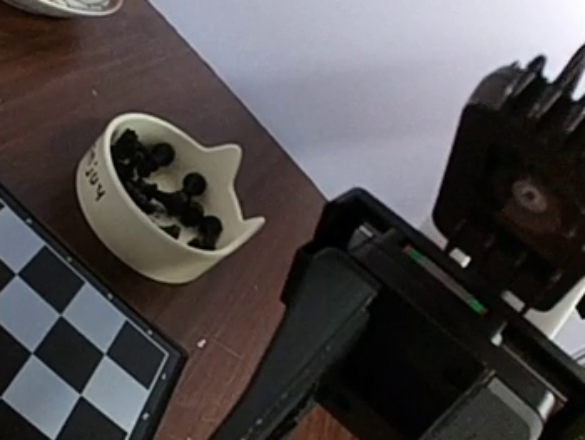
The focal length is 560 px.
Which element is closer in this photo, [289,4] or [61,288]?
[61,288]

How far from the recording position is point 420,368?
154 millimetres

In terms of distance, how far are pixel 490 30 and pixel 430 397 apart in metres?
0.59

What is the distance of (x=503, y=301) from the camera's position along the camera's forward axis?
0.517 feet

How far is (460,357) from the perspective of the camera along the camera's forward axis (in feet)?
0.47

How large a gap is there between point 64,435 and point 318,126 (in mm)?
566

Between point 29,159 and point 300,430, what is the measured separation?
0.27 meters

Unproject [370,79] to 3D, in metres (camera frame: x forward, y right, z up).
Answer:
(0.699, 0.099, 0.179)

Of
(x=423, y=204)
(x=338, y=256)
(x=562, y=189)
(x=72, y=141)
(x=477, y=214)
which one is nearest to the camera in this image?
(x=562, y=189)

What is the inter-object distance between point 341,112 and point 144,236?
43.3 centimetres

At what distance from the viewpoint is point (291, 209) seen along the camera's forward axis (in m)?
0.61

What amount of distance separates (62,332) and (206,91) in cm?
41.3

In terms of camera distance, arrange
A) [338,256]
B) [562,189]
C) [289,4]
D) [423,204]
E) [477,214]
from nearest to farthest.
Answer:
[562,189]
[477,214]
[338,256]
[289,4]
[423,204]

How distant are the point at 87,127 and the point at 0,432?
0.875ft

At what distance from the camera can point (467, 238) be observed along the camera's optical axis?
123 millimetres

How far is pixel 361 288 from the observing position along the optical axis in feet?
0.47

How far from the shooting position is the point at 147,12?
0.64 meters

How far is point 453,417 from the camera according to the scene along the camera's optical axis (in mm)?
128

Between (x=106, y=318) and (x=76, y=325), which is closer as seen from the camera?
(x=76, y=325)

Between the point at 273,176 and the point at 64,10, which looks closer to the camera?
the point at 64,10

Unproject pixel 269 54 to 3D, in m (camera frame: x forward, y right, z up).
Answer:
(0.718, -0.029, 0.218)

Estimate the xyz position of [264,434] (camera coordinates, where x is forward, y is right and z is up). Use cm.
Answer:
(12.8, -0.6, -5.1)

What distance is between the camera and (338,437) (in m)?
0.43
